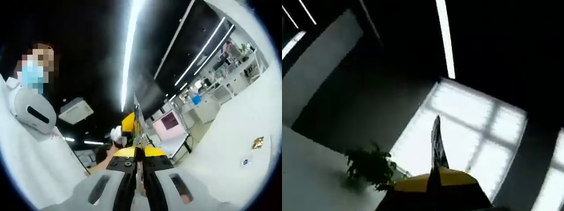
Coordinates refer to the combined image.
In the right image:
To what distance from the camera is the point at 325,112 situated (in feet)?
10.236

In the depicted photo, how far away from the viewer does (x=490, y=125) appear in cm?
259.9

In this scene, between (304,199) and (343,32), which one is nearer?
(304,199)

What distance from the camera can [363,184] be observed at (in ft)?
3.367

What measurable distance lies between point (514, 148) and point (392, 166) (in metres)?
2.006

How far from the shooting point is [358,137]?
280.8 cm

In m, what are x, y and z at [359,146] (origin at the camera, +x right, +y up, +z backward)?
(-1.098, -0.729, -2.741)

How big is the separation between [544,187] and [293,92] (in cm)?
435.9

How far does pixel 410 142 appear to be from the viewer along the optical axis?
270.8 cm

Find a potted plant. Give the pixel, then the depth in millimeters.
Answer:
(370, 165), 1046 millimeters

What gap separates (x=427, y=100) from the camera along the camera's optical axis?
2990 millimetres

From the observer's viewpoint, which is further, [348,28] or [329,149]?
[348,28]

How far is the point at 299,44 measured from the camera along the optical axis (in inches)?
92.09

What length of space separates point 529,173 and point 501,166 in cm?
48.2

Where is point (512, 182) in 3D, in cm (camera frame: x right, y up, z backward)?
(129.9, -115.0, -206.2)

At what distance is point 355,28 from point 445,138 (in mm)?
2633

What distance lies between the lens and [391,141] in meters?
2.693
